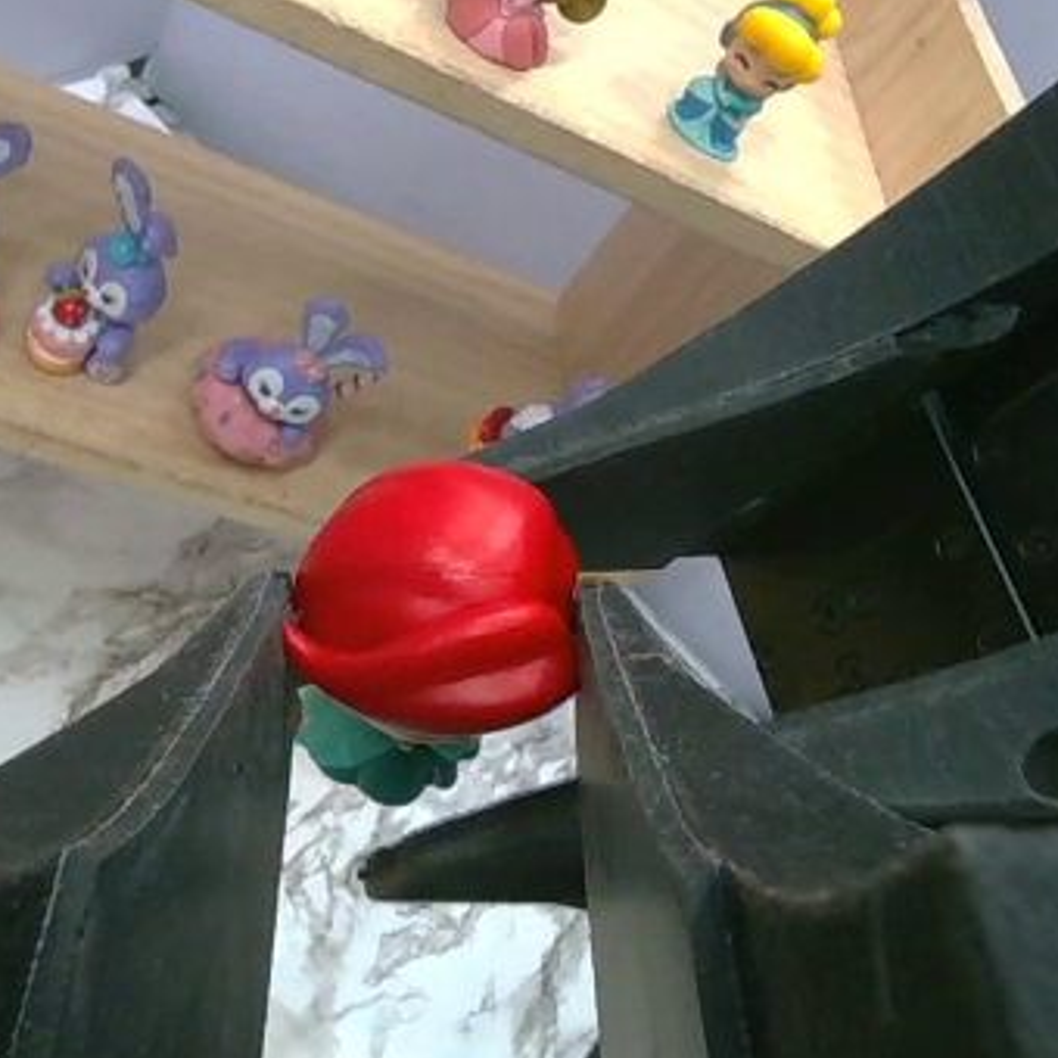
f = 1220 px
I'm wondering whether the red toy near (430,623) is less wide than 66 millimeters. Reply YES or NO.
YES.

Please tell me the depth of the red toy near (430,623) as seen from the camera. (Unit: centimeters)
13.1

